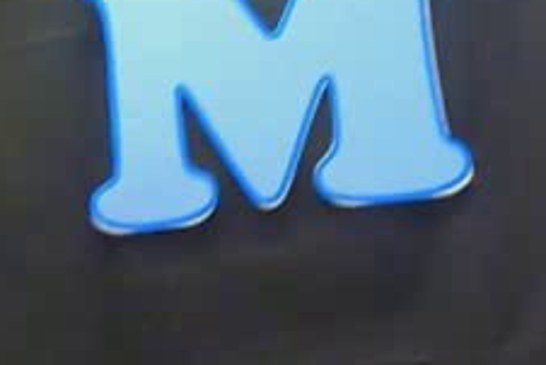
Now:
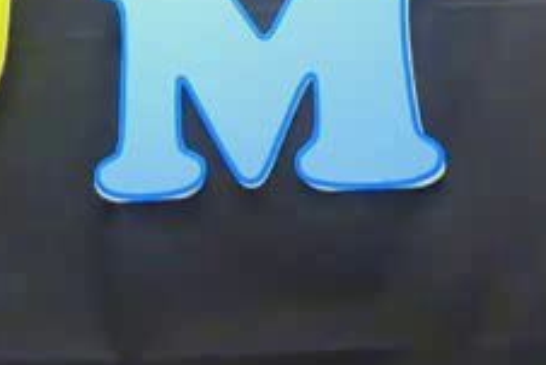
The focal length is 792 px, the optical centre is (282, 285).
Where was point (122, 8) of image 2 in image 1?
[102, 6]
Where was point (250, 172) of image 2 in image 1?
[266, 192]
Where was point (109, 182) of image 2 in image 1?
[108, 212]
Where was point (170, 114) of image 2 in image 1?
[171, 129]
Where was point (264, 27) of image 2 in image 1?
[270, 24]
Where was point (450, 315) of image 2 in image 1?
[481, 327]
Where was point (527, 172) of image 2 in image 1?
out of view
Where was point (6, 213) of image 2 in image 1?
out of view
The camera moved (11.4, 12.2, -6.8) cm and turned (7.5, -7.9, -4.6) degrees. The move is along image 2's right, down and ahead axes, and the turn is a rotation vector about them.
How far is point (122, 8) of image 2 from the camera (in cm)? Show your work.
Match in image 1: (102, 6)
Lens distortion: too large to triangulate
Depth by eye ≈ 76.9 cm
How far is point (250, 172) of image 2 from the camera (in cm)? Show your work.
Match in image 1: (266, 192)
Lens distortion: too large to triangulate
Depth by eye ≈ 76.1 cm
